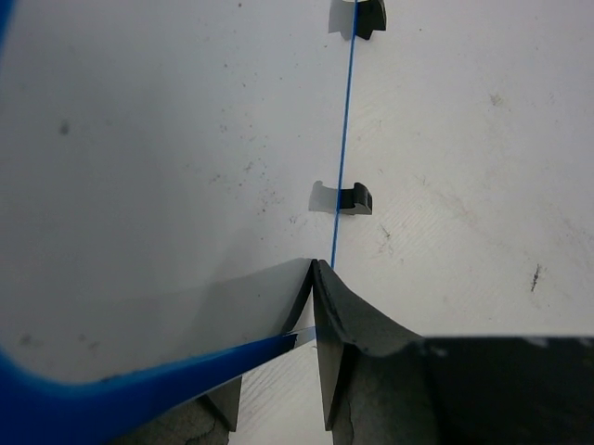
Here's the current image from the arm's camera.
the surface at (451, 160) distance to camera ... 12.1 inches
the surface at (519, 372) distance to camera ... 1.2 inches
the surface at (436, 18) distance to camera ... 12.9 inches
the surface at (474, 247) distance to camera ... 12.0 inches
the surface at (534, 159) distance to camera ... 14.0 inches
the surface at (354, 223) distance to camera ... 10.1 inches
